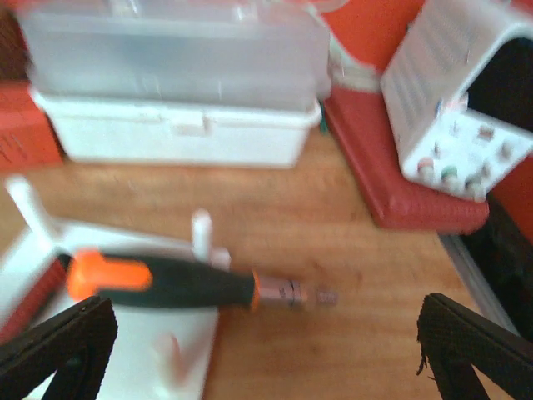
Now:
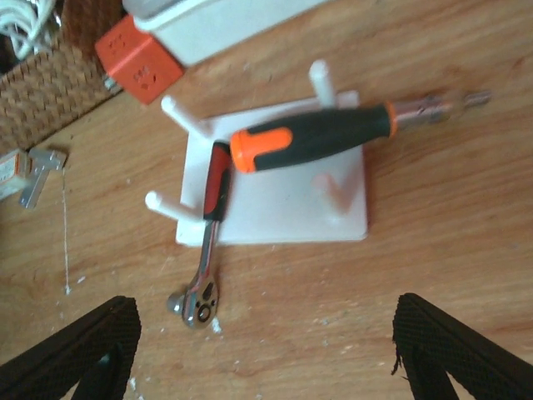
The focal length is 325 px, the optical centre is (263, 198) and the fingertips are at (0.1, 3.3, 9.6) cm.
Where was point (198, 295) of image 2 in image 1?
out of view
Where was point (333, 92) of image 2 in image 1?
[209, 246]
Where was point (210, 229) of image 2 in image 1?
out of view
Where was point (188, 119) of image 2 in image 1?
[38, 213]
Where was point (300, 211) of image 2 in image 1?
[126, 370]
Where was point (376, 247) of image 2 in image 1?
out of view
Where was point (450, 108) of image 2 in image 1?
[306, 299]
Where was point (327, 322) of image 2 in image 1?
out of view
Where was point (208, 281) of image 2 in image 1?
out of view
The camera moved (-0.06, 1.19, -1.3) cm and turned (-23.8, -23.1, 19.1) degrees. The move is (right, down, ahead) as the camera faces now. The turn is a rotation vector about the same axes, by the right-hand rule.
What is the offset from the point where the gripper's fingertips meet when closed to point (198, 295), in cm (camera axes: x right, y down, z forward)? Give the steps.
Same point in image 1: out of view, so can't triangulate
Estimated depth ≈ 24.8 cm
Right of the camera = (x - centre x) × depth / focal length = (198 - 263) × 24.8 / 325 = -5.0 cm
Down from the camera = (y - centre y) × depth / focal length = (295 - 198) × 24.8 / 325 = 7.4 cm
Offset = (right, down, depth) - fingertips = (-5.0, 7.4, 24.8) - (0.1, 3.3, 9.6) = (-5.1, 4.1, 15.2) cm
Would the fingertips close on that exact spot? no
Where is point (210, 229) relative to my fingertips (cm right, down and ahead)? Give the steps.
Same point in image 1: out of view, so can't triangulate
Estimated depth ≈ 26.1 cm
Right of the camera = (x - centre x) × depth / focal length = (210 - 263) × 26.1 / 325 = -4.3 cm
Down from the camera = (y - centre y) × depth / focal length = (229 - 198) × 26.1 / 325 = 2.5 cm
Offset = (right, down, depth) - fingertips = (-4.3, 2.5, 26.1) - (0.1, 3.3, 9.6) = (-4.4, -0.8, 16.5) cm
Would the fingertips close on that exact spot? no
